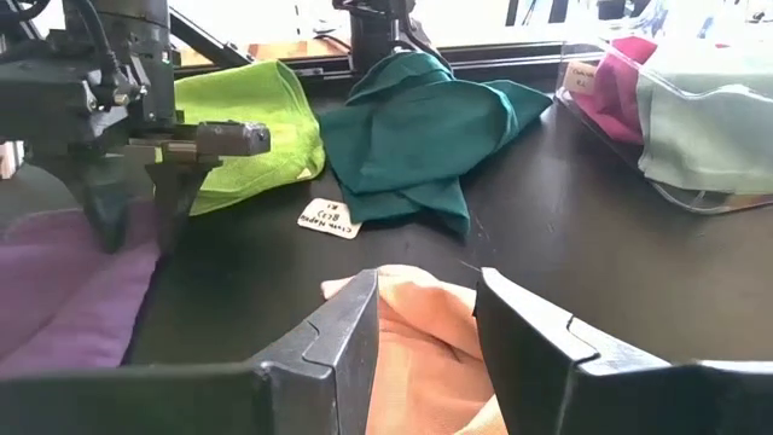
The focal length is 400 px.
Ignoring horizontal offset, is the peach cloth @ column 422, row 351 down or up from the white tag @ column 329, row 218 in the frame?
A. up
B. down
B.
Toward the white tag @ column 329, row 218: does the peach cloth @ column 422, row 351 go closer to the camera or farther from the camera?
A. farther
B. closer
A.
